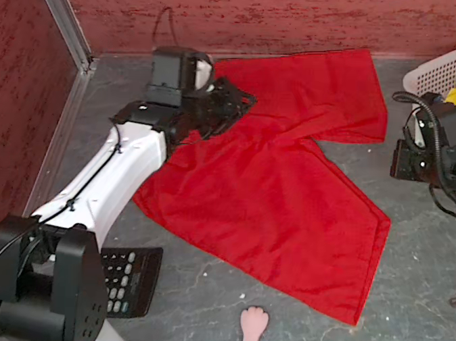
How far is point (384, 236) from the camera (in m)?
0.940
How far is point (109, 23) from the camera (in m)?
1.196
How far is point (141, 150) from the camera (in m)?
0.581
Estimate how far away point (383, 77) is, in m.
1.223
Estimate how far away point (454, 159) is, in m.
0.675
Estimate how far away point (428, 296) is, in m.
0.866
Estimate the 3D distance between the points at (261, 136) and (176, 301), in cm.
37.1
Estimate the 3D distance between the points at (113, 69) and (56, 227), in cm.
81.2
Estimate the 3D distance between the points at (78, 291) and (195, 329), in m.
0.438
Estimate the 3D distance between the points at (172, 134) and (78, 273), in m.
0.228
